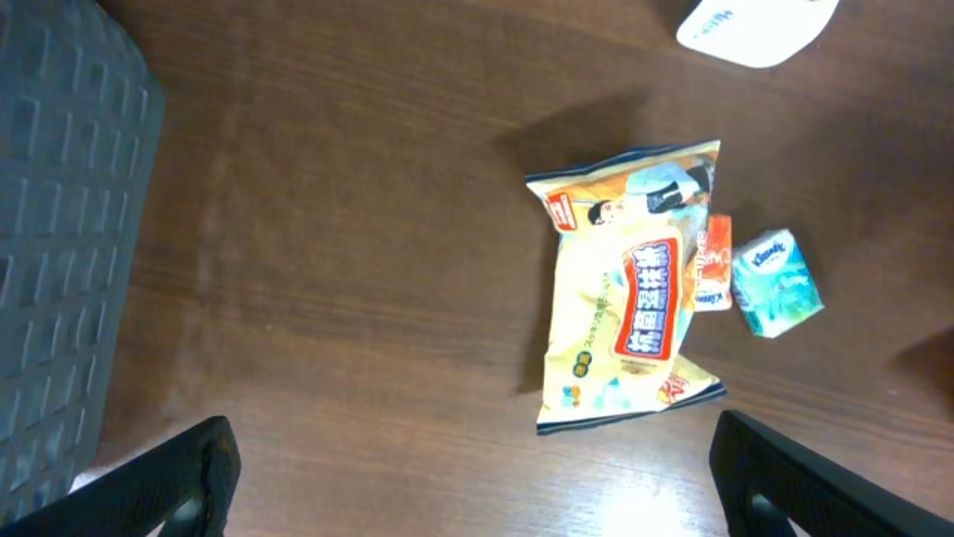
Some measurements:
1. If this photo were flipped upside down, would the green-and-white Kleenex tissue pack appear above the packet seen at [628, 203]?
yes
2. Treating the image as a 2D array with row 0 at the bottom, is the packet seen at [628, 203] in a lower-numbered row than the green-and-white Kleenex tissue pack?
no
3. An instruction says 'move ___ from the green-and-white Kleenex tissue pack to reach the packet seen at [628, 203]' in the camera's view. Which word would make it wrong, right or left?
right
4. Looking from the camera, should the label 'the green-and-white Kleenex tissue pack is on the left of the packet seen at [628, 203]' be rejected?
yes
